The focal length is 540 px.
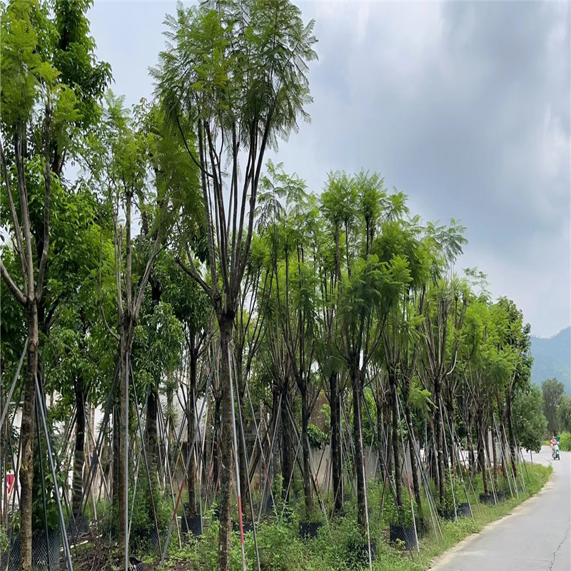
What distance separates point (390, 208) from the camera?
28.6 feet

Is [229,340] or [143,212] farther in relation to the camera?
[143,212]

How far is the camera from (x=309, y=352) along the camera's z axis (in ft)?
32.6

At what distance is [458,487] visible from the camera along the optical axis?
513 inches

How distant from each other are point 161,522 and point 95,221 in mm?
4436

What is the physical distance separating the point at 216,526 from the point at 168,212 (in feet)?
14.4

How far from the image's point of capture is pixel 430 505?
952cm

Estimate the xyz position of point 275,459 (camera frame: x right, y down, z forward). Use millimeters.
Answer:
(-238, 4302, 13273)

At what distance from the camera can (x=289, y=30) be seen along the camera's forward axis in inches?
217

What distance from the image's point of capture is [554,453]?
37.8 m

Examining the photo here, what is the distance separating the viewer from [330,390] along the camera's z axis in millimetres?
9258

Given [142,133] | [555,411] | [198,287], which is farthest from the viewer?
[555,411]

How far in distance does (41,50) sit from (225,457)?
4.57m

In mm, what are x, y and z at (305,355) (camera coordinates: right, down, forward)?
(370, 1324, 10102)

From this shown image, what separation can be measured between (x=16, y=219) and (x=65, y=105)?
1.16 metres

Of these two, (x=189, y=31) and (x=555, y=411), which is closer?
(x=189, y=31)

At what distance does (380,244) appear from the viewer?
8.65 metres

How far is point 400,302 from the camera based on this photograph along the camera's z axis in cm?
867

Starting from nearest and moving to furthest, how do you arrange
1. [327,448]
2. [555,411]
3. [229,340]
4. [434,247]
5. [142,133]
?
[229,340] < [142,133] < [434,247] < [327,448] < [555,411]

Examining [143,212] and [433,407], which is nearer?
[143,212]

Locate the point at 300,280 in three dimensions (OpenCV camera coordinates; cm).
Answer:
(25, -9, 930)

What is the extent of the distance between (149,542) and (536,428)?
21339mm

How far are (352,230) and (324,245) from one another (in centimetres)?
77
